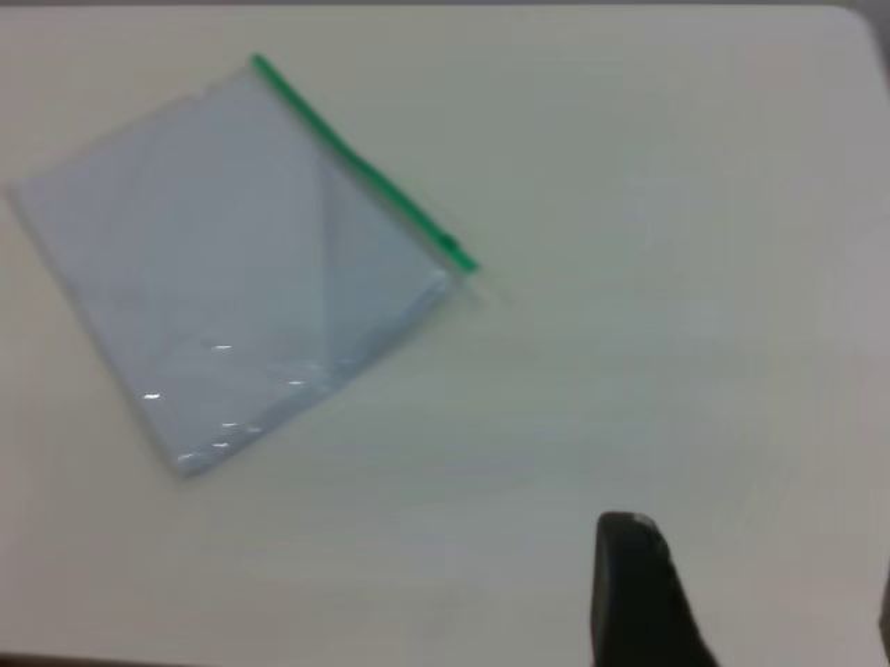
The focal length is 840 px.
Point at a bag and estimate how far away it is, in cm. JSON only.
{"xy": [224, 266], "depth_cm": 60.3}
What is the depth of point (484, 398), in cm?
53.6
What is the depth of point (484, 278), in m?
0.583
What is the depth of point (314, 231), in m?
0.613
